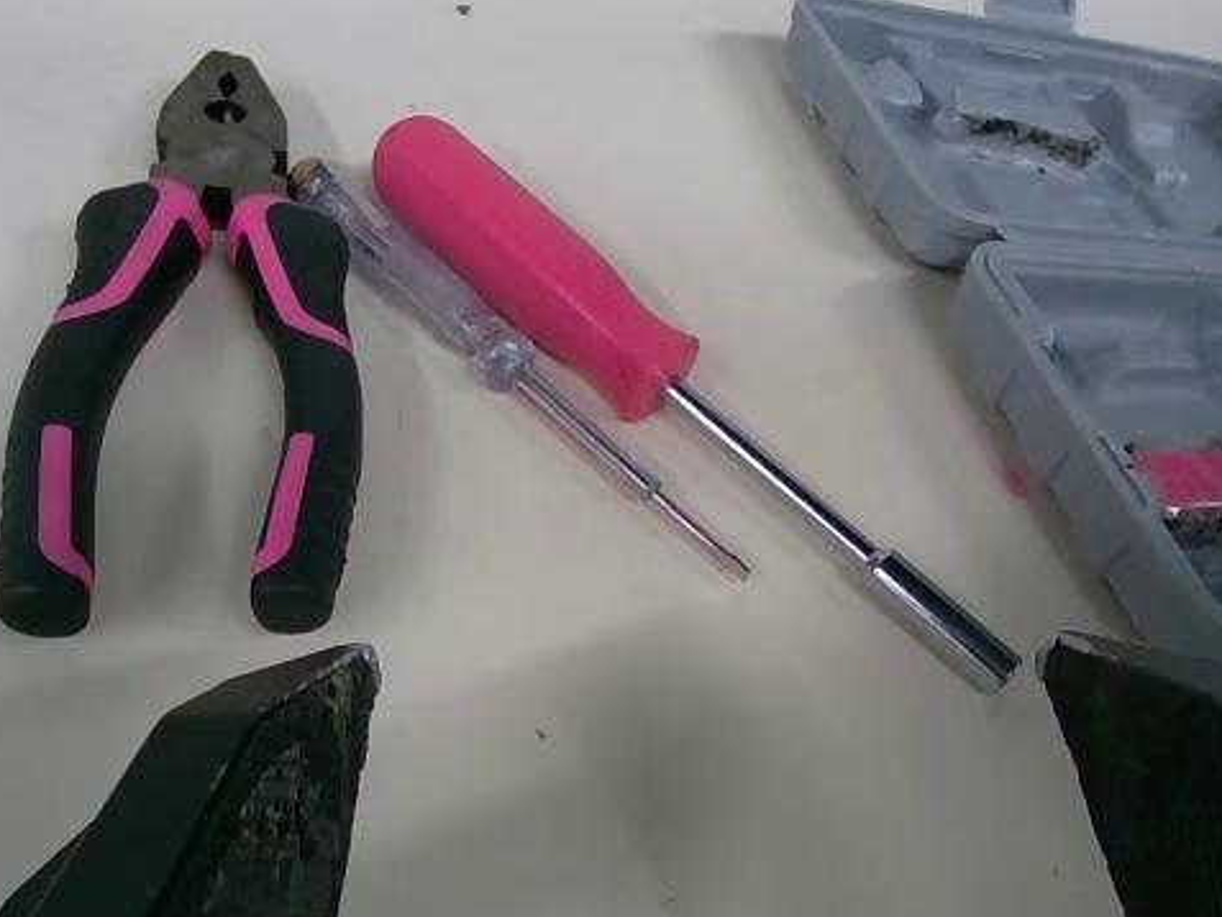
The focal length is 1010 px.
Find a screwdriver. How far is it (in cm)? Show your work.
Location: (459, 203)
Endpoints: (384, 135), (1000, 683)
Span in the image = √((1000 − 384)² + (683 − 135)²) = 824 px
True span ≈ 17.4 cm
Depth = focal length × true span / span in the image = 1010 × 17.4 / 824 = 21.3 cm
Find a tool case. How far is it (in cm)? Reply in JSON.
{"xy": [1184, 280], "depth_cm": 27.6}
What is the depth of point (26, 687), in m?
0.145
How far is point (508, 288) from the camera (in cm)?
21.0
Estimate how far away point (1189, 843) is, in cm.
7.8
